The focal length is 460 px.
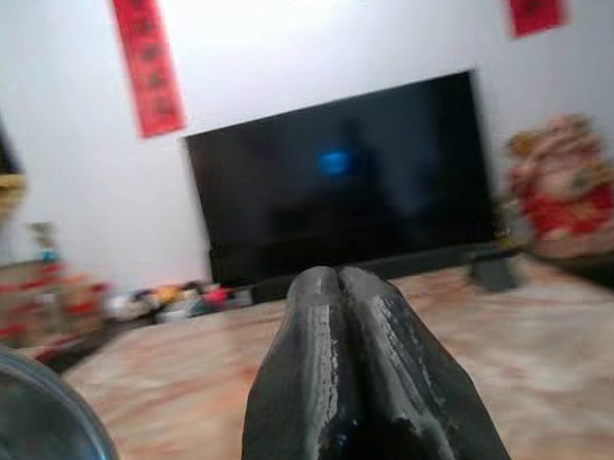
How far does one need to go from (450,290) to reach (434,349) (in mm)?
782

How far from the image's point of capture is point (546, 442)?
352 mm

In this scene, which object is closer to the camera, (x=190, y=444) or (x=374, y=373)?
(x=374, y=373)

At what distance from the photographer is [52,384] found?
22.8 cm

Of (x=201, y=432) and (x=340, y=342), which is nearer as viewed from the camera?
(x=340, y=342)

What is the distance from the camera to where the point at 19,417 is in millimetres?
226

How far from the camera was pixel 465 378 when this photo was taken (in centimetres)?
7.2

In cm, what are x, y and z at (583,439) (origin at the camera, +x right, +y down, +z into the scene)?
(20.8, 15.8, 34.6)

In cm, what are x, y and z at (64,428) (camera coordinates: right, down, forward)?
(-12.5, 10.2, 23.0)

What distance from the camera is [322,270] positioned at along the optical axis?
9.4 cm

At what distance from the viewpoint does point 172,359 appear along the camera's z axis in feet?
2.487

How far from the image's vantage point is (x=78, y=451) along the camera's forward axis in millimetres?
231

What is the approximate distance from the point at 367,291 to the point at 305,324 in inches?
0.58

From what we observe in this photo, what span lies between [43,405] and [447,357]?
23.2cm

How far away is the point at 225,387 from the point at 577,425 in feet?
1.280

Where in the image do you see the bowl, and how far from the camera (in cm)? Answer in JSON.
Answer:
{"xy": [16, 442], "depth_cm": 22.6}

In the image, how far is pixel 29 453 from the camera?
0.226 m
